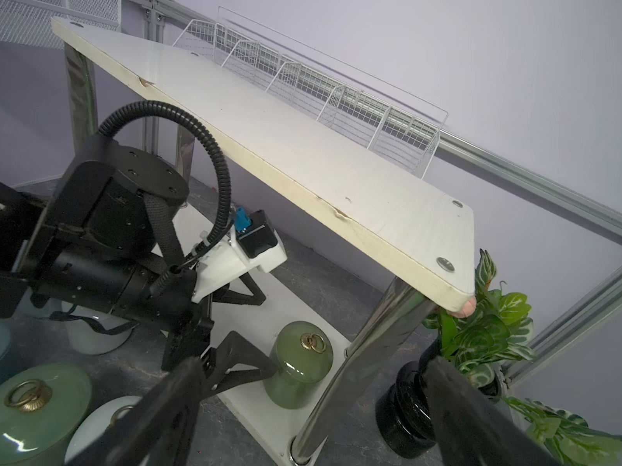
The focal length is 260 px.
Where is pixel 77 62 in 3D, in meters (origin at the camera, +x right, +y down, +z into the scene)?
(-0.271, -0.184, 0.296)

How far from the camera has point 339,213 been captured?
0.176m

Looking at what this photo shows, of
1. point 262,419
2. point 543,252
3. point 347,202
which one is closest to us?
point 347,202

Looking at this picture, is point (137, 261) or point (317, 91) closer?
point (137, 261)

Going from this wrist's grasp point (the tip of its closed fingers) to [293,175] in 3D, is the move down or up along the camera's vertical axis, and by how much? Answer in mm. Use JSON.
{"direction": "up", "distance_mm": 89}

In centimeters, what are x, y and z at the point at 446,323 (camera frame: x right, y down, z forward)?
(17.2, 10.6, 33.4)

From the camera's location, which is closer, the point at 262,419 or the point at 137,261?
the point at 137,261

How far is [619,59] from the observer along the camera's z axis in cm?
39.7

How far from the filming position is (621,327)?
1.744 ft

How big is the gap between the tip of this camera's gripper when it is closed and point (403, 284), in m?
0.112

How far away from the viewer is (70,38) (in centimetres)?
27.2

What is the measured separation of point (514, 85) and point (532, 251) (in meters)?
0.315

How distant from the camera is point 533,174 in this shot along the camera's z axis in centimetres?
48.5

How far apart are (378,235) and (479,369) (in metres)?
0.211

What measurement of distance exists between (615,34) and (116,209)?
0.687 metres

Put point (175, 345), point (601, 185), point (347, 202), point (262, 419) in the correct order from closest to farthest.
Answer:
point (347, 202) < point (175, 345) < point (262, 419) < point (601, 185)

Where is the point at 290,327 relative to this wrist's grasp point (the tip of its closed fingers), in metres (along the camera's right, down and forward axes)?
(-0.027, 0.068, 0.252)

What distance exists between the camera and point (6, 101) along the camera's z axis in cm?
49.5

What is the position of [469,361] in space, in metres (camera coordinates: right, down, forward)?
(0.161, 0.121, 0.268)

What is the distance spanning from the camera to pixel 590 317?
1.800 ft

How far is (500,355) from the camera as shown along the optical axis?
0.273m

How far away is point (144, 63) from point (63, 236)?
0.213 metres

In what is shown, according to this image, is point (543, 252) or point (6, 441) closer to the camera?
point (6, 441)

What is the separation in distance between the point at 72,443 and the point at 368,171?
0.375 metres

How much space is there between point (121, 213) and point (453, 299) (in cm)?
21.6

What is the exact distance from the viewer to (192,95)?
26.1 cm

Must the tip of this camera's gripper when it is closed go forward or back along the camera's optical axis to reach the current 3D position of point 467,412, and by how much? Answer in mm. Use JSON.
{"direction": "back", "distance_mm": 26}
